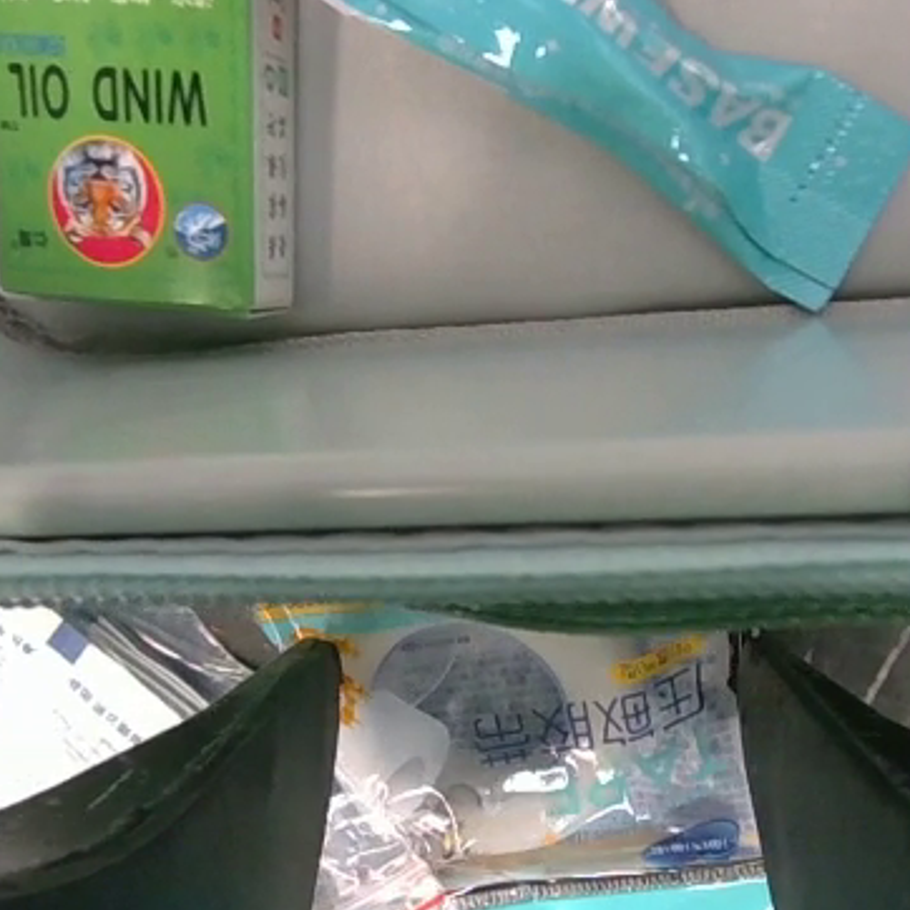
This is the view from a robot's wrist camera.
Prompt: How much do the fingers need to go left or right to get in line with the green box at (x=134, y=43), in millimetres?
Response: left by 47

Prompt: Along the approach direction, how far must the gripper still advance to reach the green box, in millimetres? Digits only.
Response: 36

